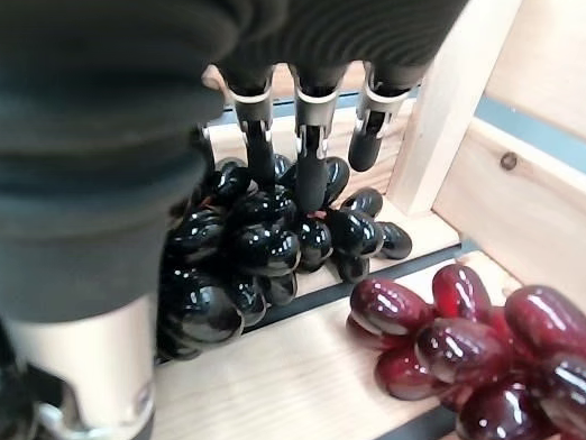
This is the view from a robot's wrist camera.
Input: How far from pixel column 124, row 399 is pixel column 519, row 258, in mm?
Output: 226
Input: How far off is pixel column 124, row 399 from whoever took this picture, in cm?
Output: 6.8
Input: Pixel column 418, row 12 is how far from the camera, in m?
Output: 0.067
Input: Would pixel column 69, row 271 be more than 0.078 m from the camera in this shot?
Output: No
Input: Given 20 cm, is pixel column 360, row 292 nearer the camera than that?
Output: Yes
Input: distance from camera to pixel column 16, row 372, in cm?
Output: 7.5
